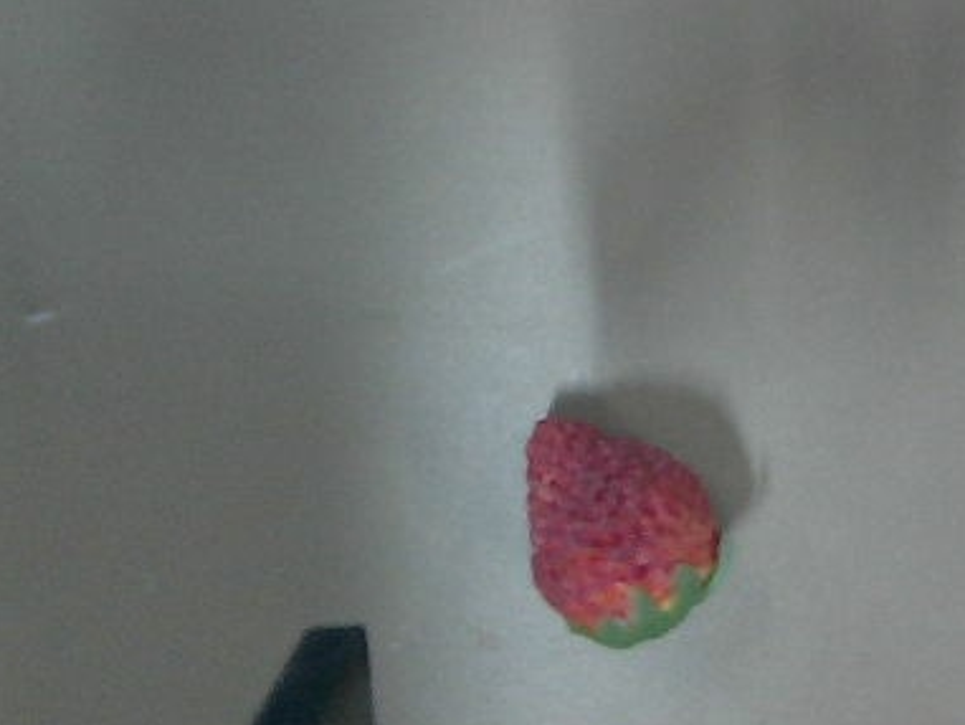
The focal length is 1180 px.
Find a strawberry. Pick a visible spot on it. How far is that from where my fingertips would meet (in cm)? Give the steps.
Where the fingertips would meet: pixel (721, 648), depth ≈ 16.0 cm
Strawberry: pixel (619, 513), depth ≈ 18.5 cm
Forward = object depth - fingertip depth = 18.5 - 16.0 = 2.5 cm
Right of the fingertips ≈ -1.4 cm
Down from the fingertips ≈ -1.2 cm
Total distance = √(forward² + right² + down²) = √(2.5² + (-1.4)² + (-1.2)²) = 3.1 cm
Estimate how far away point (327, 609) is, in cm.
21.8
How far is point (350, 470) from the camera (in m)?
0.212
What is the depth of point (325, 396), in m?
0.210
